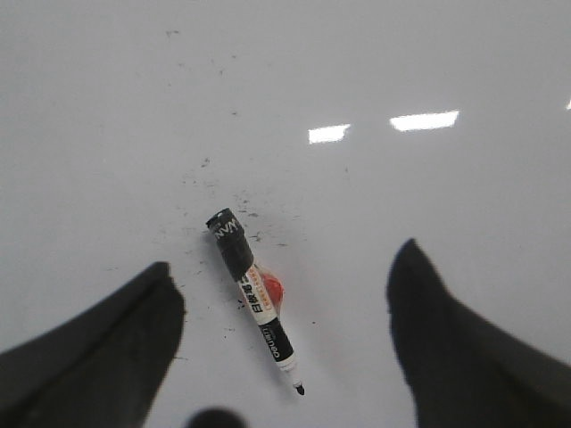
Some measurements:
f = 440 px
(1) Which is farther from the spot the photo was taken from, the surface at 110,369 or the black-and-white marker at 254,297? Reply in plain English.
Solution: Of the surface at 110,369 and the black-and-white marker at 254,297, the more distant from the viewpoint is the black-and-white marker at 254,297.
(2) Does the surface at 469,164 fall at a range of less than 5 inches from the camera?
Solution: nope
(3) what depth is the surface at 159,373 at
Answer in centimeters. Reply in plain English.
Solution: The camera is separated from the surface at 159,373 by 10.2 centimeters.
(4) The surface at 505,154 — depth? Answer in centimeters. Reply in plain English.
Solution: From the viewpoint of this photo, the surface at 505,154 is 31.8 centimeters away.
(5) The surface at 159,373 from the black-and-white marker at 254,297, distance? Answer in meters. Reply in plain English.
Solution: The straight-line distance between the surface at 159,373 and the black-and-white marker at 254,297 is 0.198 meters.
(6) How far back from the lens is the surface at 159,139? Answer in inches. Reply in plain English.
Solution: The distance from the camera to the surface at 159,139 is 12.5 inches.
